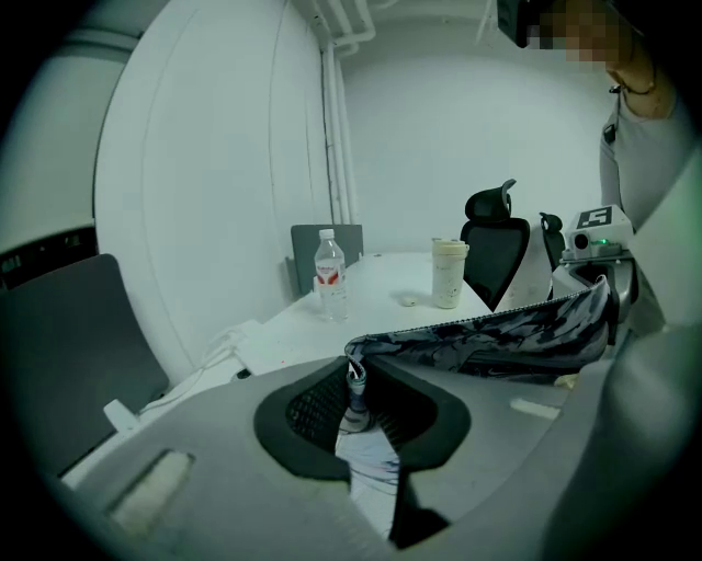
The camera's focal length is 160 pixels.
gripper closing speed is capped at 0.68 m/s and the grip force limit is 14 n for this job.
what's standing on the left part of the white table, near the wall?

it's a clear plastic bottle with a white cap and a red and white label.

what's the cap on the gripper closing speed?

the gripper closing speed is capped at 0.68 m/s.

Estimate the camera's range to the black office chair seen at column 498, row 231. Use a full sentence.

The black office chair seen at column 498, row 231 sits 49.7cm from the camera.

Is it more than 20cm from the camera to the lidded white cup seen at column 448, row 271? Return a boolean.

true

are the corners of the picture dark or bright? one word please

dark

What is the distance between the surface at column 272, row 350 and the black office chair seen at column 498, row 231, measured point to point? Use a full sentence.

From the surface at column 272, row 350 to the black office chair seen at column 498, row 231 it is 79.3cm.

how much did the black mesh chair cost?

can't tell from a photo

